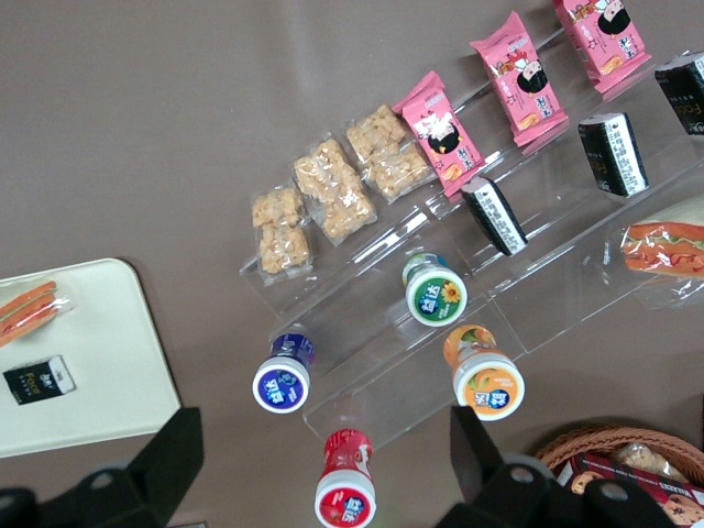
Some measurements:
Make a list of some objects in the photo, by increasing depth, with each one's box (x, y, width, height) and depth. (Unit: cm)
1. orange labeled bottle: [443, 324, 82, 97], 34.0 cm
2. wrapped sandwich: [622, 195, 82, 83], 34.6 cm
3. black small box: [579, 113, 69, 84], 38.0 cm
4. black small box: [461, 176, 66, 80], 39.6 cm
5. pink snack packet: [553, 0, 98, 94], 42.5 cm
6. pink snack packet: [470, 12, 98, 134], 44.3 cm
7. pink snack packet: [393, 72, 92, 125], 44.8 cm
8. red cookie box: [558, 454, 146, 74], 50.3 cm
9. wrapped sandwich: [0, 279, 75, 67], 54.6 cm
10. brown wicker basket: [536, 426, 168, 59], 55.2 cm
11. black small box: [3, 355, 73, 50], 58.5 cm
12. clear plastic display rack: [241, 32, 463, 416], 59.0 cm
13. white tray: [0, 258, 180, 200], 59.9 cm

